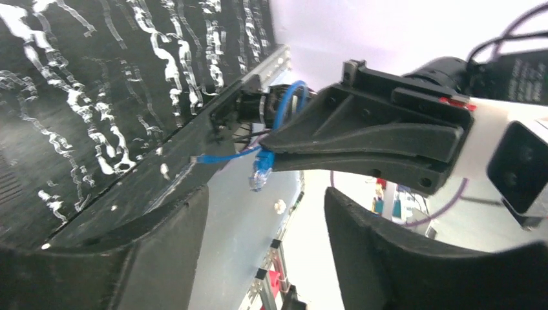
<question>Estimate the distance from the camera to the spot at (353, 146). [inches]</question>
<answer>7.3 in</answer>
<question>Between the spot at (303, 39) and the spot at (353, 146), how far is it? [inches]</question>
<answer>24.7 in</answer>
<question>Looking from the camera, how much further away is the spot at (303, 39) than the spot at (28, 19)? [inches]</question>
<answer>19.4 in</answer>
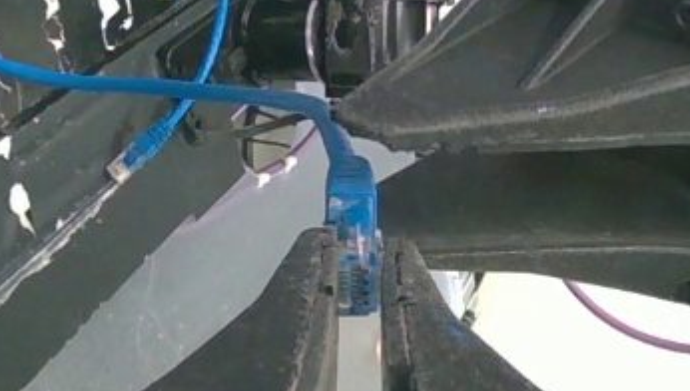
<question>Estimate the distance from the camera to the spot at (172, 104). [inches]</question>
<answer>21.6 in</answer>
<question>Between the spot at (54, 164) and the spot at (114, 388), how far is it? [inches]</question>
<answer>5.6 in</answer>
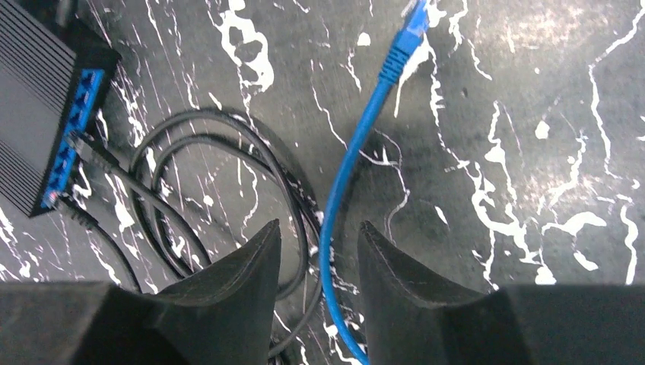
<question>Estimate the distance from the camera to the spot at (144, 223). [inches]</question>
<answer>9.4 in</answer>
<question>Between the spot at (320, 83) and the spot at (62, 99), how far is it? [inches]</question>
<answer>6.0 in</answer>
